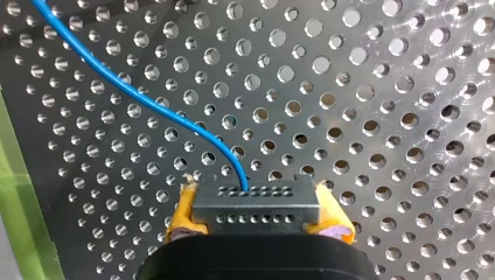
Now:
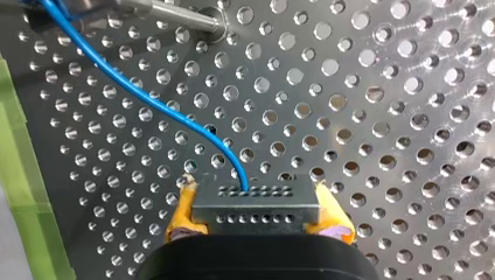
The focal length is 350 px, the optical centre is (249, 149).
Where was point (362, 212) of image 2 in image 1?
[352, 210]
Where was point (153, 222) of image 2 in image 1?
[144, 219]
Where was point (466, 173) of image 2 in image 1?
[455, 172]
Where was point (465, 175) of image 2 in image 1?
[454, 174]
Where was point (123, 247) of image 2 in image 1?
[113, 244]
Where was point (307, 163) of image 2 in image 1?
[298, 162]
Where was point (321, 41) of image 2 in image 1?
[312, 38]
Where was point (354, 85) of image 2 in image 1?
[345, 84]
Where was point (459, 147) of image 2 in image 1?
[448, 147]
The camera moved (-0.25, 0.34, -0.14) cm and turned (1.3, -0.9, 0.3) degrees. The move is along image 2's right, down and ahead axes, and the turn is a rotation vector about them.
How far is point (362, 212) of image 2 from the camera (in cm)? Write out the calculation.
Match in image 1: (352, 210)
Lens distortion: small
Corrected for the turn = (352, 210) rotated by (-1.3, 0.9, -0.3) degrees = (359, 218)
Disparity in y = 218 − 212 = 6 px, too small to triangulate
Depth by eye ≈ 21.3 cm
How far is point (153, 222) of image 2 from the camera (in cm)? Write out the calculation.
Match in image 1: (144, 219)
Lens distortion: small
Corrected for the turn = (144, 219) rotated by (-1.3, 0.9, -0.3) degrees = (150, 227)
Disparity in y = 227 − 222 = 5 px, too small to triangulate
Depth by eye ≈ 24.9 cm
